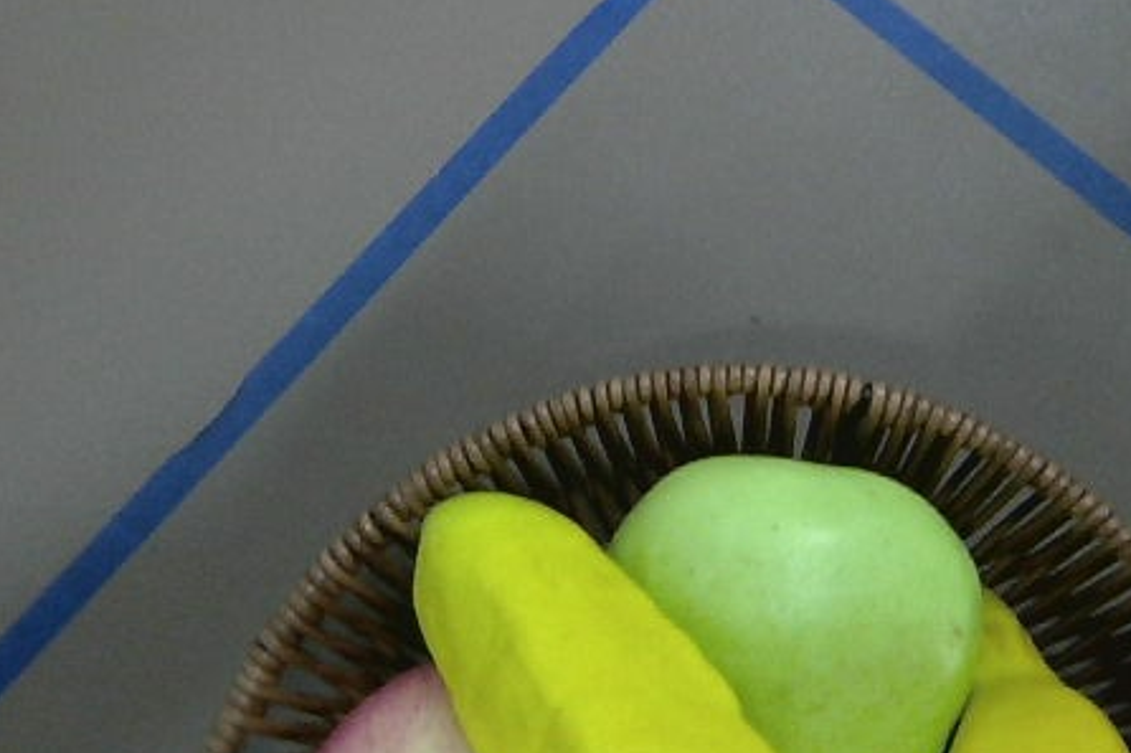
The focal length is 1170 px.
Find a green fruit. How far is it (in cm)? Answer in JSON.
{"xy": [794, 612], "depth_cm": 21.1}
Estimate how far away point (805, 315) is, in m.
0.29
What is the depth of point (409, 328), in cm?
29.7
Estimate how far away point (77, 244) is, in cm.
30.3
